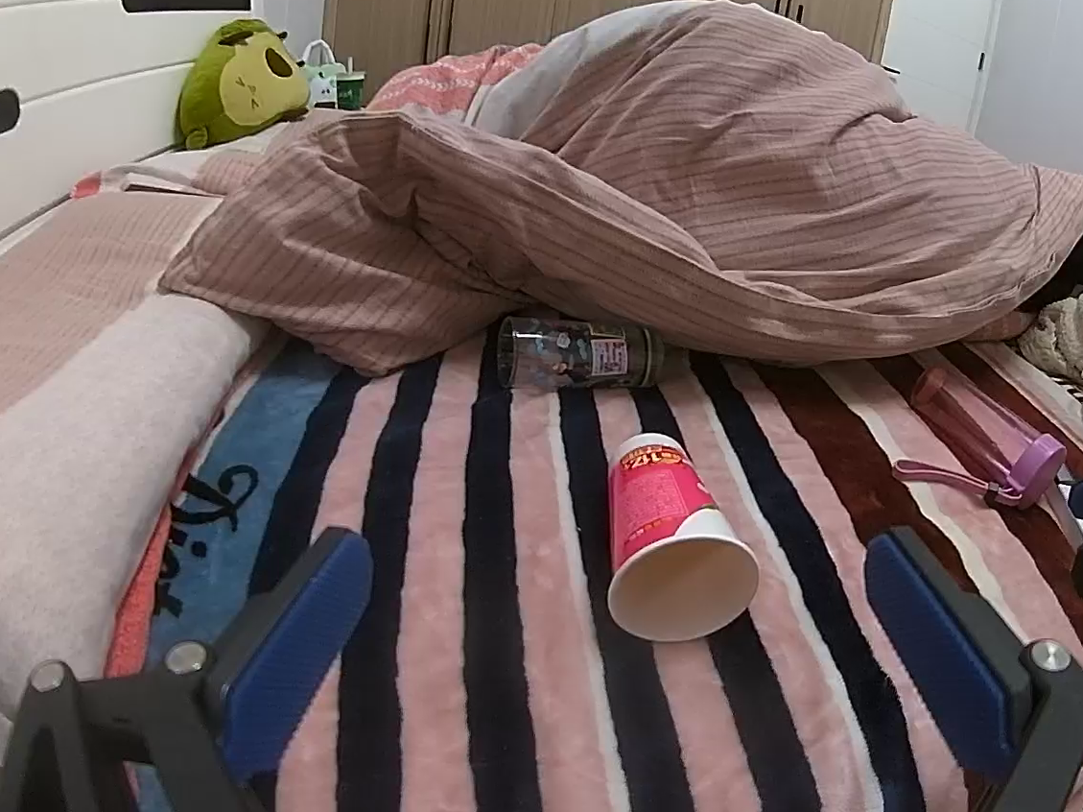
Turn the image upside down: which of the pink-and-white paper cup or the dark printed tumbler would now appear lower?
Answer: the dark printed tumbler
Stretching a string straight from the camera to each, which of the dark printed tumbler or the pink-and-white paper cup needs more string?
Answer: the dark printed tumbler
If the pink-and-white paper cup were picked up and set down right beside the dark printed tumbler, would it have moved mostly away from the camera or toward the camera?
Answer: away from the camera
